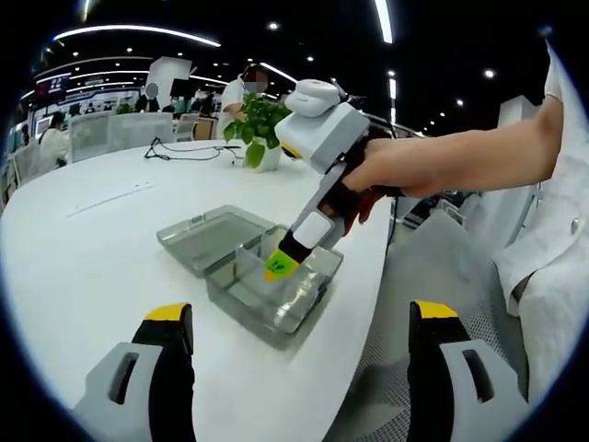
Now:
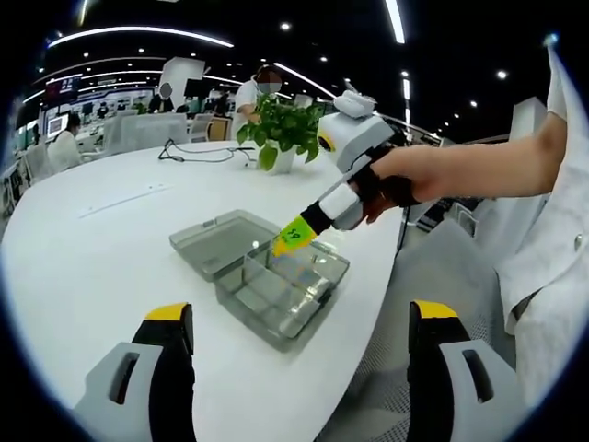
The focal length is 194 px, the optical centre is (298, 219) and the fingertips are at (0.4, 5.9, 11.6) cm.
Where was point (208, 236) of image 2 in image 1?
[197, 231]
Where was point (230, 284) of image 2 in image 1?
[222, 280]
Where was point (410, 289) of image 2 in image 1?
[404, 282]
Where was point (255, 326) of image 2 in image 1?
[250, 323]
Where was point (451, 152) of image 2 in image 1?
[441, 141]
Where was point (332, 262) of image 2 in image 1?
[325, 256]
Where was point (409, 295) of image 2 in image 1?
[404, 287]
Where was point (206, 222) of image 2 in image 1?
[195, 218]
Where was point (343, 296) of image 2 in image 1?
[339, 290]
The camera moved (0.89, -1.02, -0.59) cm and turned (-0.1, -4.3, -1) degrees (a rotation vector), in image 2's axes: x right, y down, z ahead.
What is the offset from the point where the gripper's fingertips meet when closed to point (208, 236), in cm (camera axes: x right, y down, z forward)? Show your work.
Match in image 1: (197, 231)
Lens distortion: small
Corrected for the turn = (197, 231) rotated by (0.1, 4.3, 1) degrees = (215, 229)
Disparity in x = 215 - 208 = 7 px, too small to triangulate
Depth by eye ≈ 28.4 cm
Right of the camera ≈ -14.4 cm
Down from the camera ≈ 2.6 cm
Offset = (right, down, depth) - fingertips = (-14.4, 2.6, 28.4) - (0.4, 5.9, 11.6) = (-14.8, -3.3, 16.8) cm
Between the fingers? no
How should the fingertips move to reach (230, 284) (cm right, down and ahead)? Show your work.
Match in image 1: (222, 280)
Lens distortion: small
Corrected for the turn = (222, 280) rotated by (0.1, 4.3, 1) degrees = (237, 277)
Disparity in x = 237 - 230 = 7 px, too small to triangulate
Depth by eye ≈ 22.7 cm
Right of the camera ≈ -8.7 cm
Down from the camera ≈ 8.3 cm
Offset = (right, down, depth) - fingertips = (-8.7, 8.3, 22.7) - (0.4, 5.9, 11.6) = (-9.1, 2.4, 11.1) cm
Between the fingers? no
